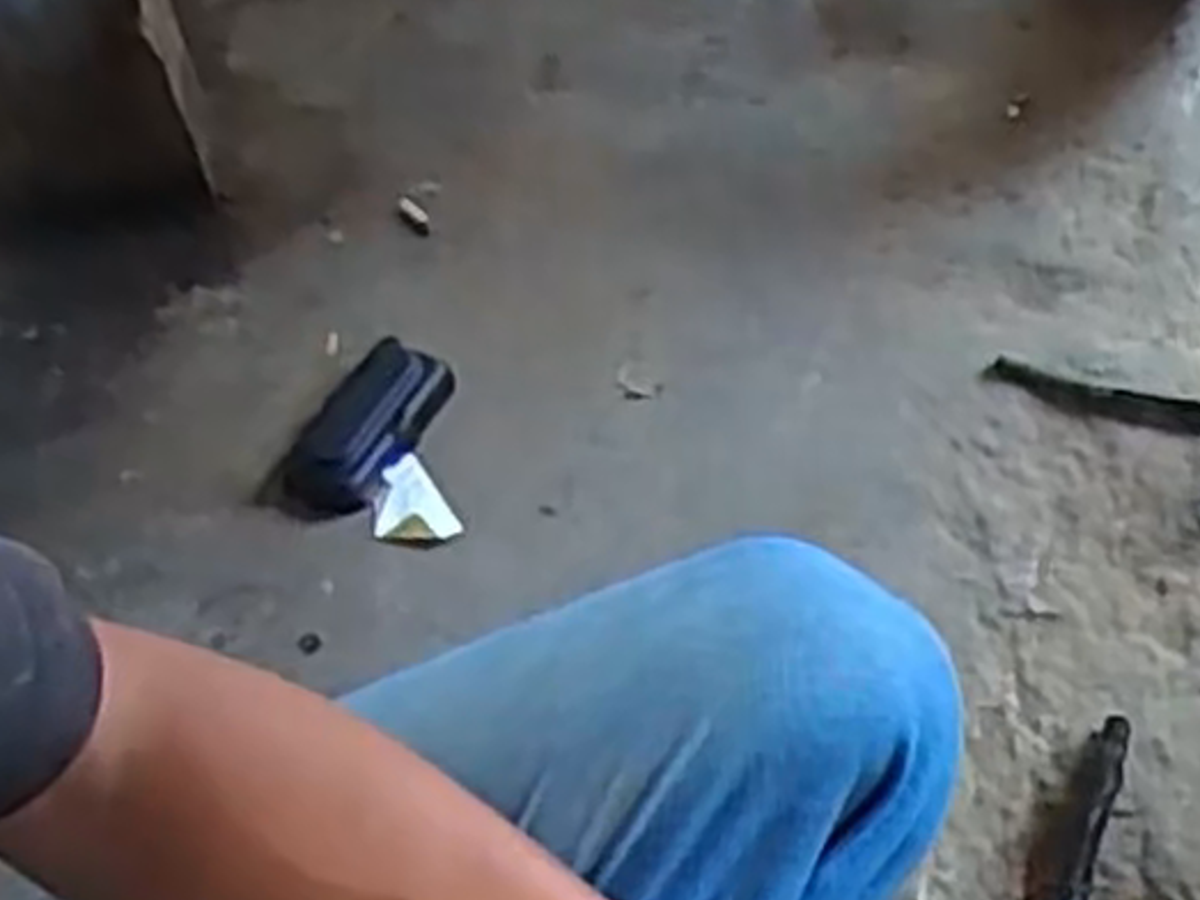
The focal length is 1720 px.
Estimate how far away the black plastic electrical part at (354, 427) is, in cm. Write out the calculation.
Endpoints: (428, 353), (300, 511)
True size ≈ 11.3 cm
Apparent size = √((428 − 300)² + (511 − 353)²) = 203 px
Depth = focal length × true size / apparent size = 1720 × 11.3 / 203 = 95.7 cm
